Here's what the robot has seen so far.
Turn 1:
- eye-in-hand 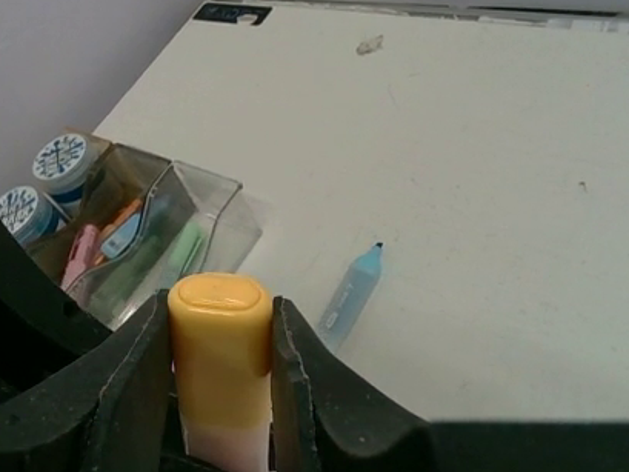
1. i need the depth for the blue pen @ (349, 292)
17.8 inches
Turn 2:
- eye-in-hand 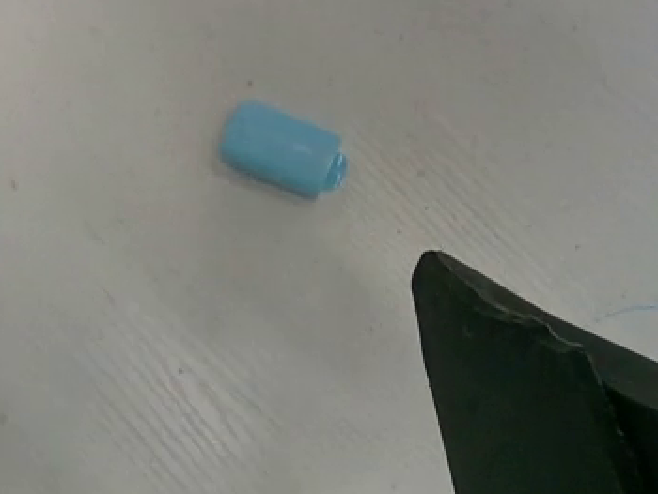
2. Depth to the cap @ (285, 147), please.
10.2 inches
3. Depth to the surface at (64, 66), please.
10.8 inches
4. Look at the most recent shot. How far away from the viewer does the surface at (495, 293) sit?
4.9 inches
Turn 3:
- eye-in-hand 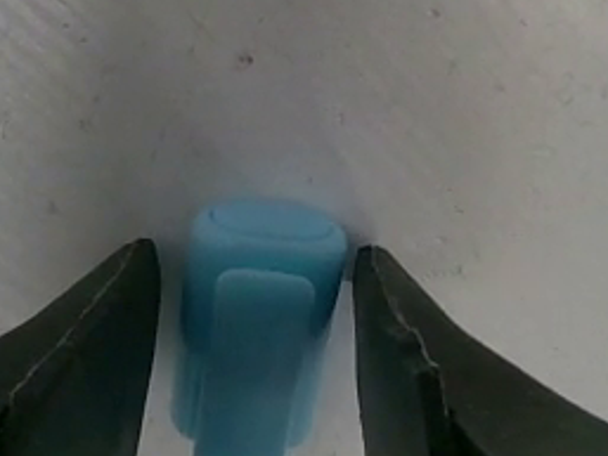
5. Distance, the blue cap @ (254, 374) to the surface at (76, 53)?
2.1 inches
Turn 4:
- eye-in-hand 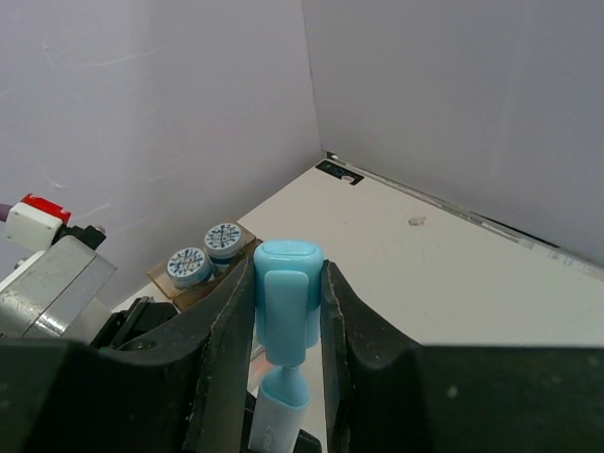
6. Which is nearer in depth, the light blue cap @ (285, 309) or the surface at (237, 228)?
the light blue cap @ (285, 309)
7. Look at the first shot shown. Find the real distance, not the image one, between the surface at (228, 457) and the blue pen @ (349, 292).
12.0 inches
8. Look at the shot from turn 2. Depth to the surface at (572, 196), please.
10.9 inches
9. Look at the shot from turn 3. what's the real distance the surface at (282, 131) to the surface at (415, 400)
2.4 inches
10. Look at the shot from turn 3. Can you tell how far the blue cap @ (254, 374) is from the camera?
5.6 inches
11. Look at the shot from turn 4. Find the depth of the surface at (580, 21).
17.8 inches
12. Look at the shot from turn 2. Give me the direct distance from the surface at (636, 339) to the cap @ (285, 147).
5.5 inches
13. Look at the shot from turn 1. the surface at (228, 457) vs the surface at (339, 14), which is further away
the surface at (339, 14)
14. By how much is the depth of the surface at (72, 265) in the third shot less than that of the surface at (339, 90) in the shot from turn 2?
5.0 inches
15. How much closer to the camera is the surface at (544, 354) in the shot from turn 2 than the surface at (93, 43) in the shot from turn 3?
1.3 inches
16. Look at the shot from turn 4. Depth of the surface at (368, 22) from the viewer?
25.6 inches
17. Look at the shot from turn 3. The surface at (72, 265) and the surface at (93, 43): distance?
1.5 inches
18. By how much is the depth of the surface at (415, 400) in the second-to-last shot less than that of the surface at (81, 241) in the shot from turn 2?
7.4 inches
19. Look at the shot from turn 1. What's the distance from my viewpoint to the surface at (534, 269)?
17.3 inches
